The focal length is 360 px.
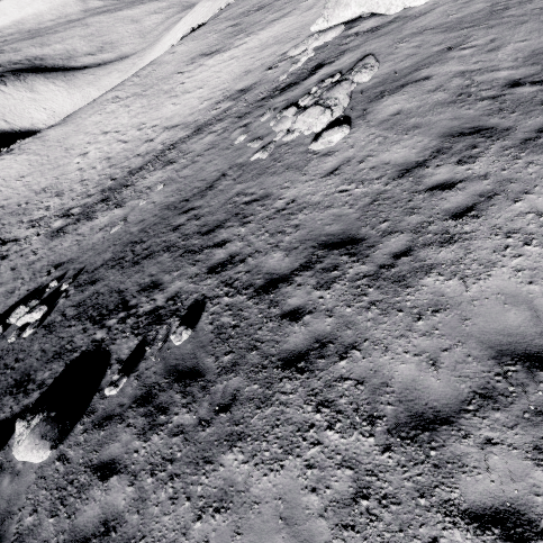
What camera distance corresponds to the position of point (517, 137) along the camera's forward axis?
7272 millimetres

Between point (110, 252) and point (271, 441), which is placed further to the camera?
point (110, 252)

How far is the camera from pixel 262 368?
6.45 metres

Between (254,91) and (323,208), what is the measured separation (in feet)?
51.7

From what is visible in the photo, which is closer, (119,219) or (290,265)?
(290,265)

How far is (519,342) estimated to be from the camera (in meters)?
4.74

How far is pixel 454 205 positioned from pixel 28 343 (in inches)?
523

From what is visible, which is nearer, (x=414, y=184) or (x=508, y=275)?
(x=508, y=275)

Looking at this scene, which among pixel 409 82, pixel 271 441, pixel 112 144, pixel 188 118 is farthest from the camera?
pixel 112 144

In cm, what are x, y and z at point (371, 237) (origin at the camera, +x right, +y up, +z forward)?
(209, 72, 740)

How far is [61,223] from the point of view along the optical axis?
76.8 feet

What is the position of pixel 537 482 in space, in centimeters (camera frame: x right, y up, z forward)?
(271, -212, 379)

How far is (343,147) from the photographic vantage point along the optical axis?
10.4m

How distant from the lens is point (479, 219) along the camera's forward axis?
633 cm

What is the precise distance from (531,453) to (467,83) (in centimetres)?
978

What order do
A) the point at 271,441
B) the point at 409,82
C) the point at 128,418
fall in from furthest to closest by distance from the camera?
1. the point at 409,82
2. the point at 128,418
3. the point at 271,441

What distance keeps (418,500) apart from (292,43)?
1079 inches

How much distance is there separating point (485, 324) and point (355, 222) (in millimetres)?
3627

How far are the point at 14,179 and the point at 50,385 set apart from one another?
34236 millimetres

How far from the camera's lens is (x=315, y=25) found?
770 inches

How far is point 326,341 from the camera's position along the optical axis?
6.18 m

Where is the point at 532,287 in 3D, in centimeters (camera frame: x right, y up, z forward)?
(378, -21, 515)

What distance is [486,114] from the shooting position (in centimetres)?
836
